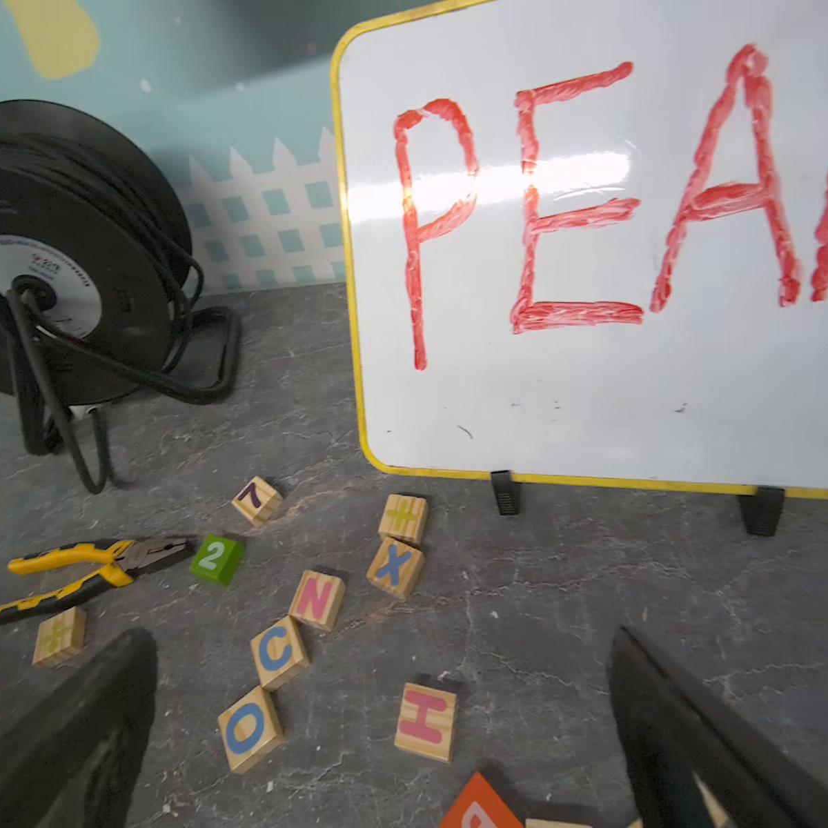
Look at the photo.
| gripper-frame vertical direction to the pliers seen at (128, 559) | down |
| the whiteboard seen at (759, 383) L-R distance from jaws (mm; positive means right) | 221 |
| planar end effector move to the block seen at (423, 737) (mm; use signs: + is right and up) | 21, -180 |
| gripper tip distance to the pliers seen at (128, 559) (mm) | 361 |
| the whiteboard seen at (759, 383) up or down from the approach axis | down |
